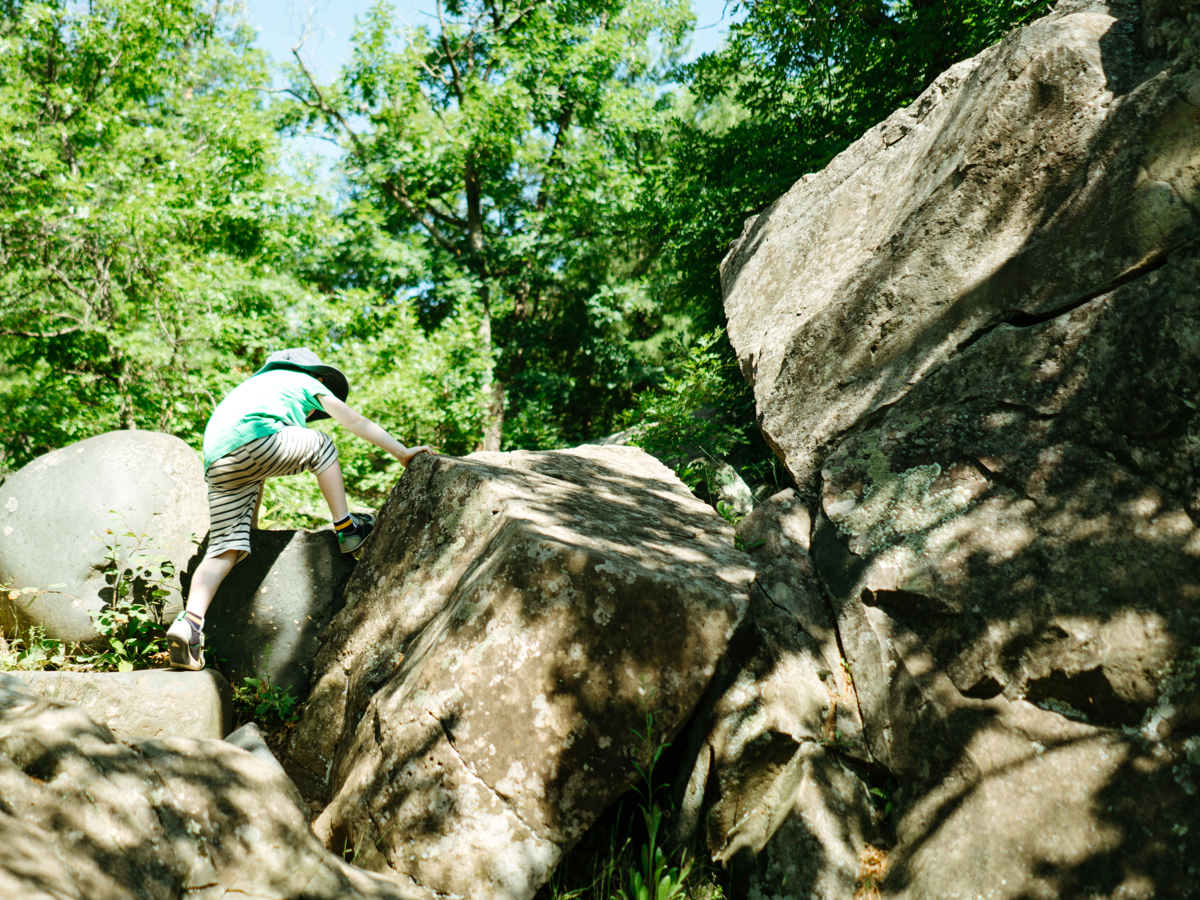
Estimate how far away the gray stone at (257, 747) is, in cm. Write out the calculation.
Endpoints: (224, 738), (281, 768)
Physical size ≈ 28.4 cm
Size in the image = √((281 − 224)² + (768 − 738)²) = 64 px
Focal length ≈ 740 px
Depth = focal length × physical size ÷ size in the image = 740 × 28.4 ÷ 64 = 328.4 cm
